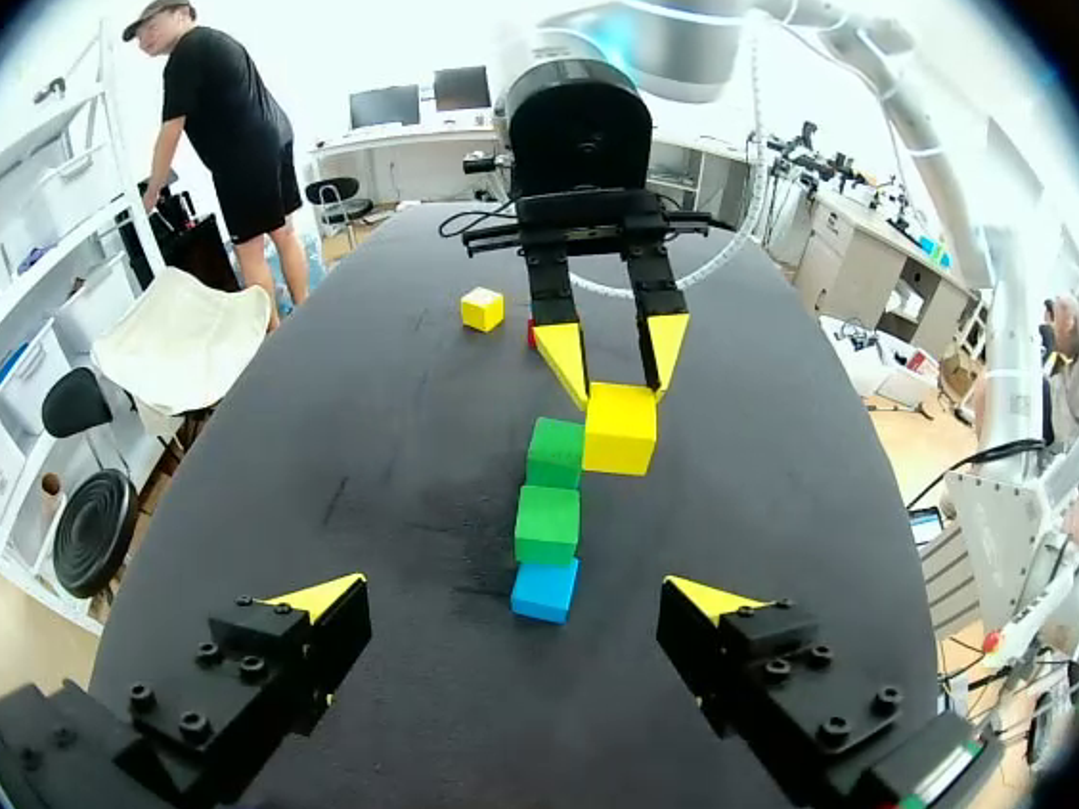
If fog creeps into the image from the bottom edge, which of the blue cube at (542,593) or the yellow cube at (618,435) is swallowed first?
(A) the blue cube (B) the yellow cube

A

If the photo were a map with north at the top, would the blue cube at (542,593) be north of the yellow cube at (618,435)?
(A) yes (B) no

B

